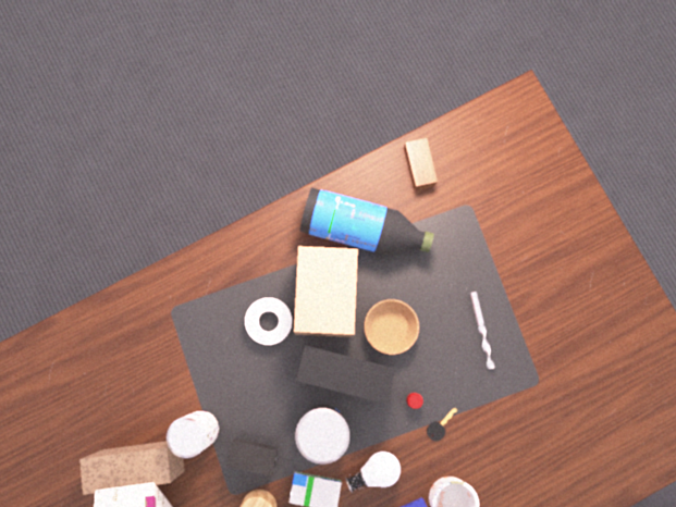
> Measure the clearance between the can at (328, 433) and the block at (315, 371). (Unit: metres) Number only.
0.025
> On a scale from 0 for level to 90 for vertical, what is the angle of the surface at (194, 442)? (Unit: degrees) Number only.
1
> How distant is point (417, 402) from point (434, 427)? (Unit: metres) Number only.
0.051
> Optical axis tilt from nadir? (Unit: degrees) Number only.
9
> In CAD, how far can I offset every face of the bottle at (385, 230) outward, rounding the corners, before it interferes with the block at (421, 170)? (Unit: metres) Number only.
0.050
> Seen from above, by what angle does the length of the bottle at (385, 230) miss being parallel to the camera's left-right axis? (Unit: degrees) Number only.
15
